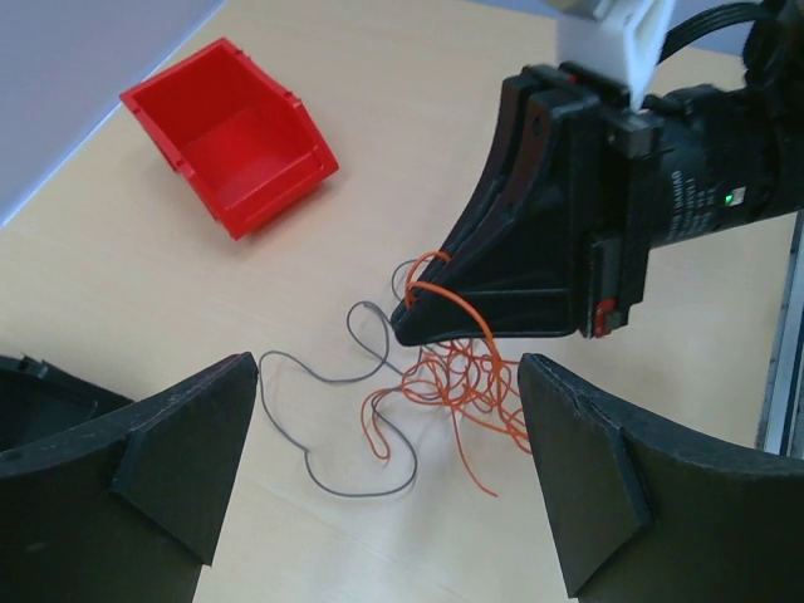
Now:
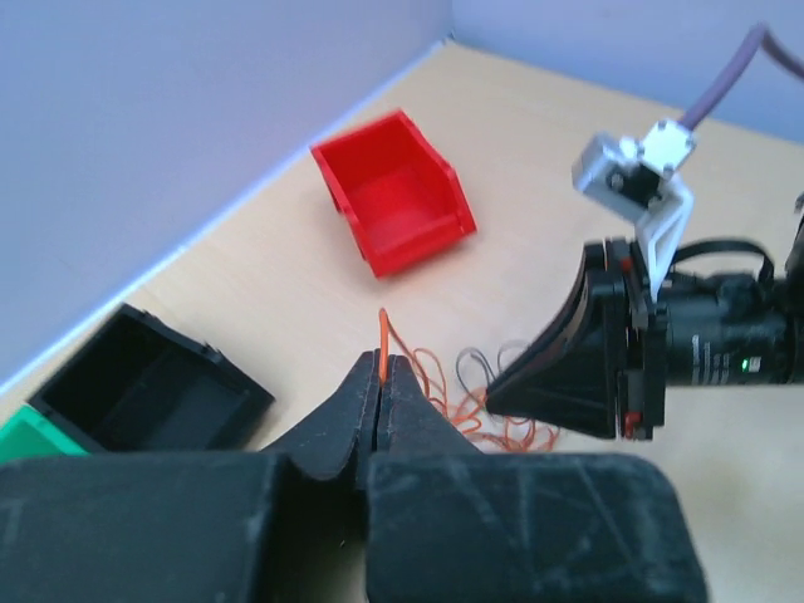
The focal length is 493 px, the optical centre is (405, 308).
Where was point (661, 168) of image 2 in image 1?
moved
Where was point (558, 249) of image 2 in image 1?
[429, 175]
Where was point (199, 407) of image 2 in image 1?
[39, 437]
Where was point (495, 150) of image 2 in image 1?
[343, 77]
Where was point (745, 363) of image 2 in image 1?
moved
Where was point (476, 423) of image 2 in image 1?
[379, 377]
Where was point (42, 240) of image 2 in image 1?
out of view
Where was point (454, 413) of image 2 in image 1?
[352, 372]
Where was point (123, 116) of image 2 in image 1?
out of view
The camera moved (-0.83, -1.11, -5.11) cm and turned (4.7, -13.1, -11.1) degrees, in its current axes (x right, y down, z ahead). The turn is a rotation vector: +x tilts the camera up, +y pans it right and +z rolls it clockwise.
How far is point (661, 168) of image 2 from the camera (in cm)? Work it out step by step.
In image 1: it moved, so can't triangulate
Depth ≈ 22.1 cm
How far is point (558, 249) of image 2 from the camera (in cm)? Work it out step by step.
In image 1: (429, 175)
Lens distortion: small
Corrected for the turn = (429, 175) rotated by (-4.7, 13.1, 11.1) degrees = (566, 231)
Disparity in y = 231 − 249 = -18 px
Pixels from centre = 231 − 308 = -77 px
Depth = (focal length × move down − pixels from centre × move ahead) ÷ disparity = (493 × (-1.11) − (-77) × (-5.11)) ÷ (-18) = (-547.23 − 393.47) ÷ (-18) = -940.7 ÷ (-18) = 52.3 cm
